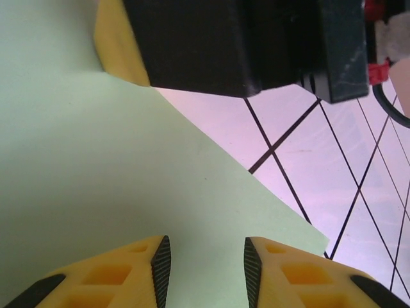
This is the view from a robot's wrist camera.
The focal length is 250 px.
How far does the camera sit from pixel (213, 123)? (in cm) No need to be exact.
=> Somewhere near 15 centimetres.
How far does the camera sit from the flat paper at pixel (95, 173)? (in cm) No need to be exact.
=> Somewhere near 10 centimetres.
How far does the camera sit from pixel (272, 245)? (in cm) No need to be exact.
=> Somewhere near 8 centimetres.
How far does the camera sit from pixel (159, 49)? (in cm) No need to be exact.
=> Somewhere near 8 centimetres.
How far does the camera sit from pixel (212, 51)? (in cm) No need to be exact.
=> Somewhere near 7 centimetres.
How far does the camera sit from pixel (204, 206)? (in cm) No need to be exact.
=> Somewhere near 13 centimetres.
